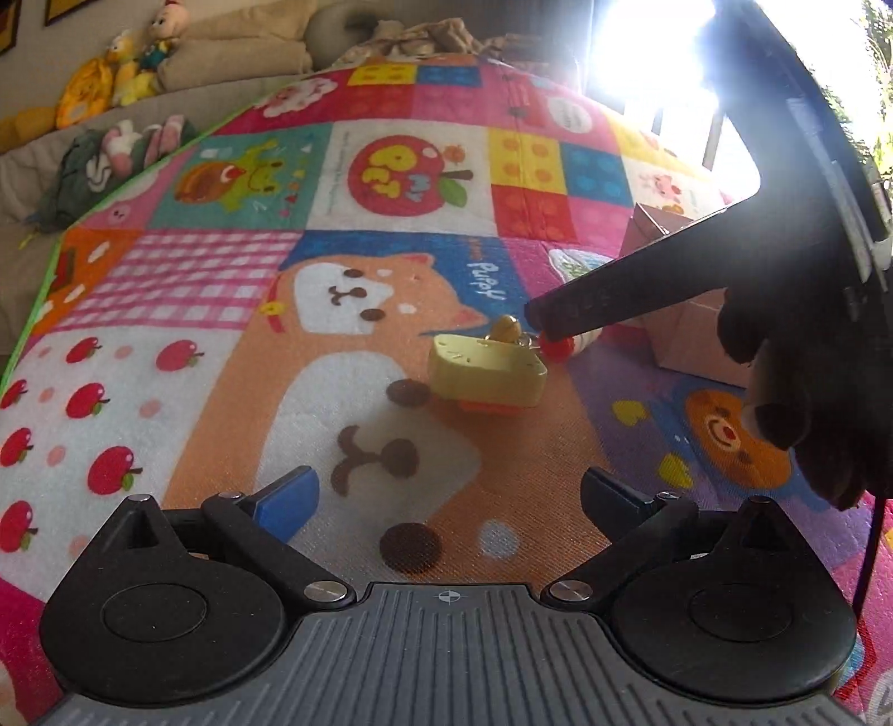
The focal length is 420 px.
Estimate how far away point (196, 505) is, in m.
0.141
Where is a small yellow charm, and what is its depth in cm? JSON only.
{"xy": [505, 329], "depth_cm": 23.7}
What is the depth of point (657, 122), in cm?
259.0
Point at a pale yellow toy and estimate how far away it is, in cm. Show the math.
Location: (487, 372)
Edge pixels: (427, 363), (545, 382)
Size in the image = sqrt((545 - 427)**2 + (382 - 363)**2) = 120 px
Actual size ~ 5.5 cm
Distance from the camera = focal length * actual size / size in the image = 420 * 5.5 / 120 = 19.2 cm
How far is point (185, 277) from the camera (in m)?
0.296
